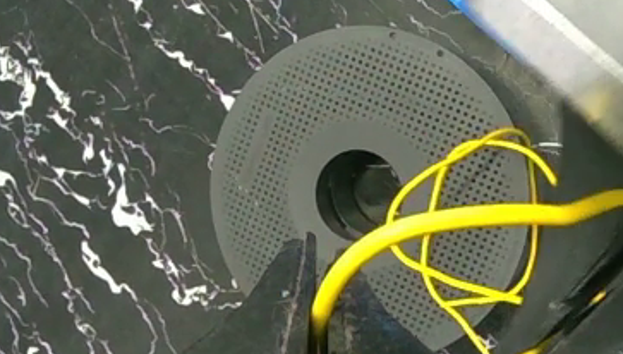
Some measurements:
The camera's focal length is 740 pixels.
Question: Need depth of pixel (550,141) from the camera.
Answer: 45.4 centimeters.

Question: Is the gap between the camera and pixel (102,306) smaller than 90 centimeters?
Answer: Yep.

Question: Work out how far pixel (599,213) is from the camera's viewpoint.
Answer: 15.5 centimeters.

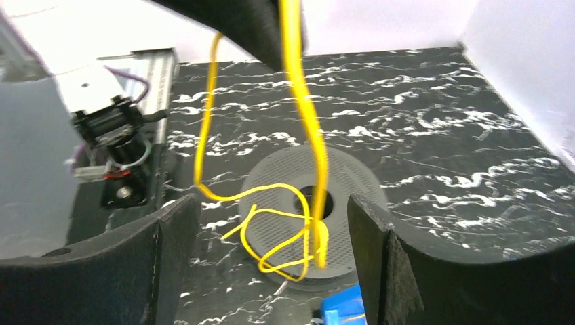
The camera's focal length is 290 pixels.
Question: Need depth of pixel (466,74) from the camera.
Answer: 68.7 centimeters.

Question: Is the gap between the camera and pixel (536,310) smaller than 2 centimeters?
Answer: Nope.

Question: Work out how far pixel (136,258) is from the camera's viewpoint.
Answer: 8.4 centimeters.

